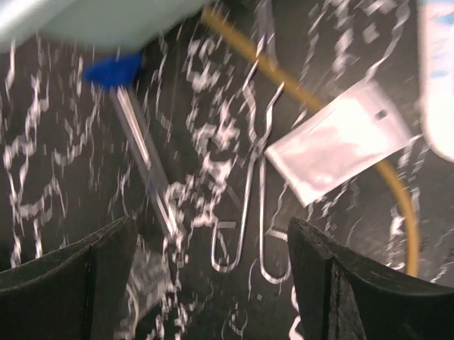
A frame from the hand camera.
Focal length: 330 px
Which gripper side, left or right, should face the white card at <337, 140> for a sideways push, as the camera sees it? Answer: right
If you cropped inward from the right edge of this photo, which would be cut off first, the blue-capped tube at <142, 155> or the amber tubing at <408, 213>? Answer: the amber tubing
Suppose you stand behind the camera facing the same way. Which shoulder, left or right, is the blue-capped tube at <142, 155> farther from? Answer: right
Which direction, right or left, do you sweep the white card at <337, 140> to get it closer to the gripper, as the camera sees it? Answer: left
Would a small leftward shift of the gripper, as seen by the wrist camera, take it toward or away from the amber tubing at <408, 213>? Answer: away from
